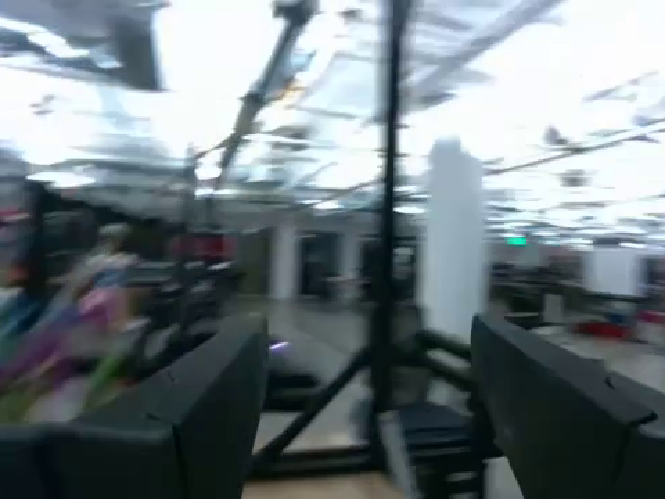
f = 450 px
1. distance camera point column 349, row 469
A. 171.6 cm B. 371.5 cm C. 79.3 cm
C
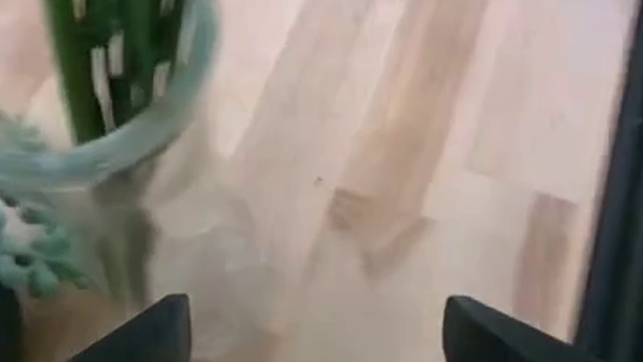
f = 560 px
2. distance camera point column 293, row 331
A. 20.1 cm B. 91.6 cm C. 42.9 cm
A
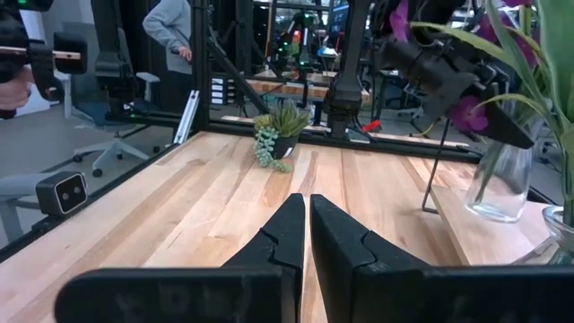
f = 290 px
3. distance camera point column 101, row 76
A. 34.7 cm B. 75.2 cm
B
